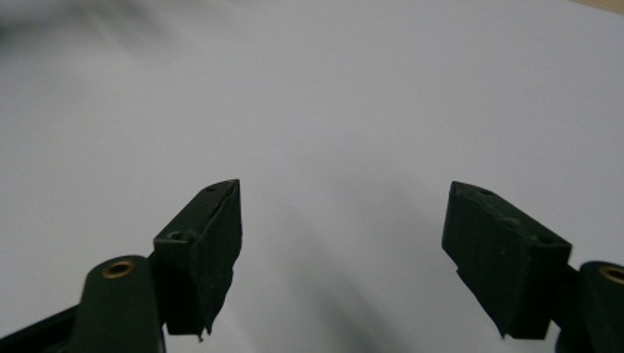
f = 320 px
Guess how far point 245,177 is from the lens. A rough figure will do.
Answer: approximately 19 cm
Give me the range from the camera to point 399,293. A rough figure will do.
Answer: approximately 14 cm
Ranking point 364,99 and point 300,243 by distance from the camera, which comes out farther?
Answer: point 364,99
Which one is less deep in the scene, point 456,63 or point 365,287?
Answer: point 365,287
